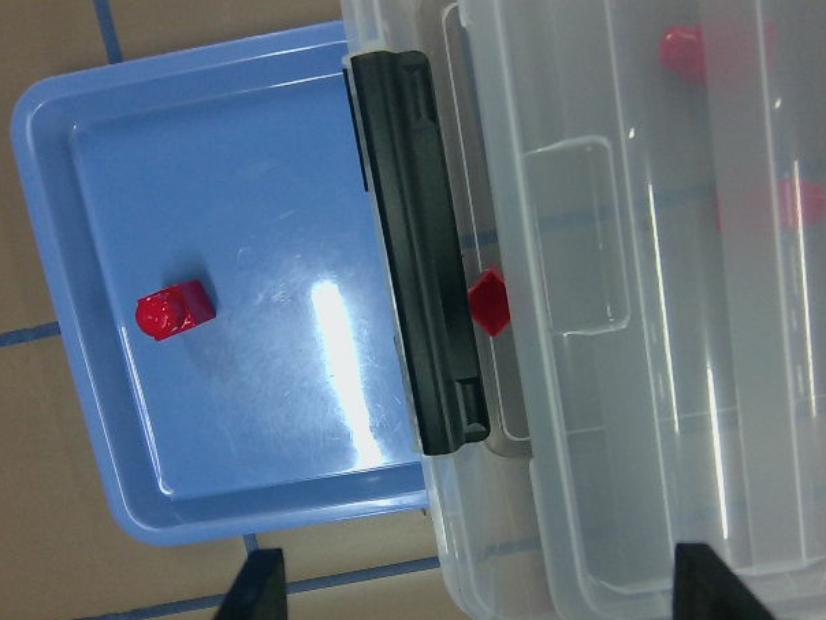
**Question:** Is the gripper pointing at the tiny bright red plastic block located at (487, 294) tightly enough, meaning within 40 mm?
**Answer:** nope

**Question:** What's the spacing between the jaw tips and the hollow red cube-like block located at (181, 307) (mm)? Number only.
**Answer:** 324

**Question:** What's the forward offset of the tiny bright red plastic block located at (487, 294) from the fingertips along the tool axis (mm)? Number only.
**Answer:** 241

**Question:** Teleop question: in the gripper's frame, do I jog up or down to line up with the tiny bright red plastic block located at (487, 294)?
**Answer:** up

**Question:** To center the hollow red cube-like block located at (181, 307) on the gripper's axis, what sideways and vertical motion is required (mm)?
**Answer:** left: 178, up: 43

